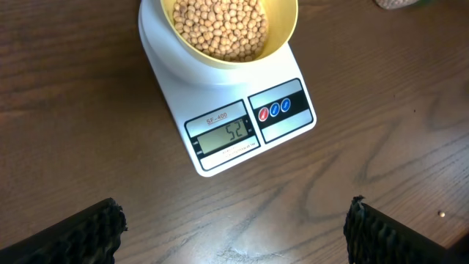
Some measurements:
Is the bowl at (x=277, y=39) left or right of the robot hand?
Right
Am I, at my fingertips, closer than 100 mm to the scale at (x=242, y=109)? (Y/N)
N
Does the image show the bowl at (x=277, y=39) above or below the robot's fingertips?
Above
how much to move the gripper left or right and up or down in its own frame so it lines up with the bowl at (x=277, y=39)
Right 39 mm, up 52 mm
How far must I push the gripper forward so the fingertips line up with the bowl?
About 170 mm
